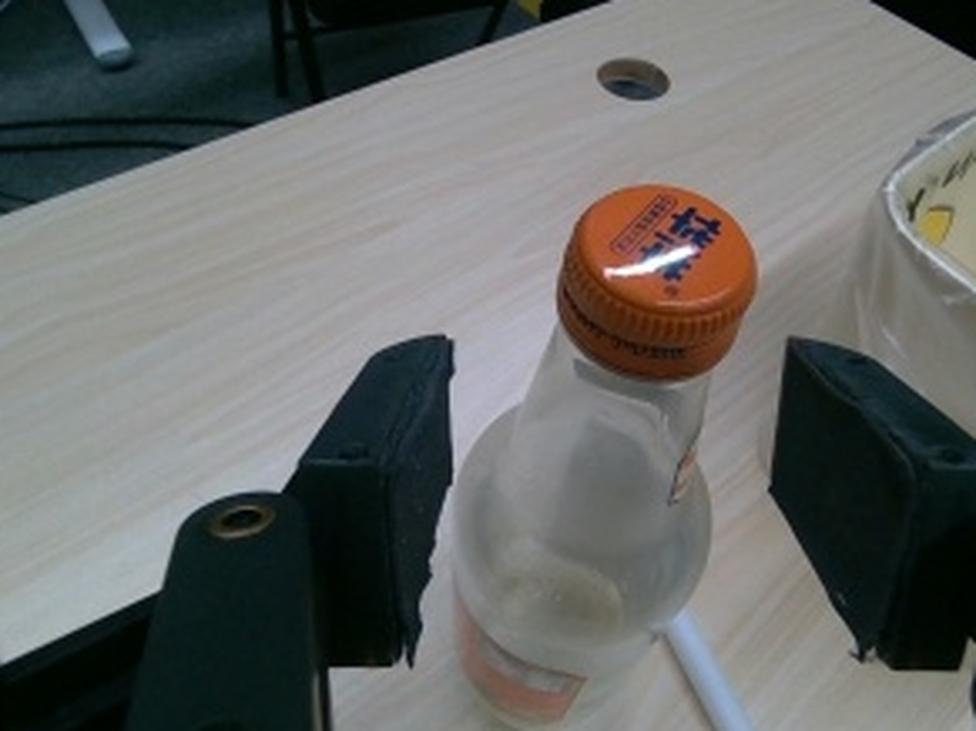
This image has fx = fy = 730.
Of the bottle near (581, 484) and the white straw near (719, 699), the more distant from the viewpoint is the white straw.
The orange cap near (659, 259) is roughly 0.026 metres across.
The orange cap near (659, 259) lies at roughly 0.101 metres from the camera.
